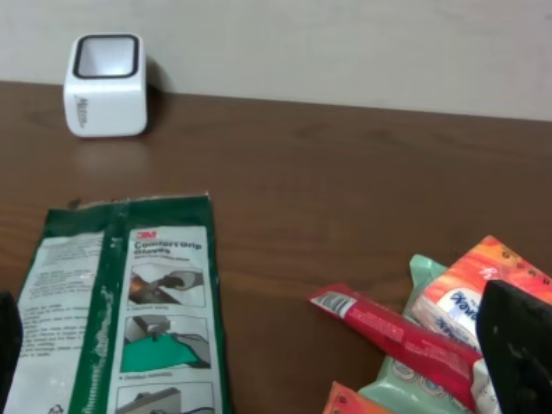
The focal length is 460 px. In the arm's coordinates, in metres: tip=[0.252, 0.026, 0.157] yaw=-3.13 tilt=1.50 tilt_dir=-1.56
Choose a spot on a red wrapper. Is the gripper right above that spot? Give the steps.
Red wrapper: pixel (438, 357)
Going straight down, the gripper lands: below the image
Gap right in the image: about 0.107 m
Gap up in the image: about 0.097 m
Image right, in the arm's axes = (cos(yaw), sin(yaw)) = (cos(-3.13), sin(-3.13)) = (-1.000, -0.012)
Image up, in the arm's axes = (-sin(yaw), cos(yaw)) = (0.012, -1.000)
Move = gap right * image right + gap up * image up = 0.107 * (-1.000, -0.012) + 0.097 * (0.012, -1.000) = (-0.106, -0.098) m
Goal = tip + move = (0.252, 0.026) + (-0.106, -0.098) = (0.146, -0.072) m
Distance to move = sqrt((-0.106)^2 + (-0.098)^2) = 0.144 m
Lined up (within 0.02 m)? 0.144 >= 0.02, so no
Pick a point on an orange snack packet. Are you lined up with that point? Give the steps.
Orange snack packet: pixel (445, 308)
Going straight down, the gripper lands: below the image
Gap right in the image: about 0.115 m
Gap up in the image: about 0.117 m
Image right, in the arm's axes = (cos(yaw), sin(yaw)) = (cos(-3.13), sin(-3.13)) = (-1.000, -0.012)
Image up, in the arm's axes = (-sin(yaw), cos(yaw)) = (0.012, -1.000)
Move = gap right * image right + gap up * image up = 0.115 * (-1.000, -0.012) + 0.117 * (0.012, -1.000) = (-0.114, -0.118) m
Goal = tip + move = (0.252, 0.026) + (-0.114, -0.118) = (0.138, -0.092) m
Distance to move = sqrt((-0.114)^2 + (-0.118)^2) = 0.164 m
Lined up (within 0.02 m)? 0.164 >= 0.02, so no
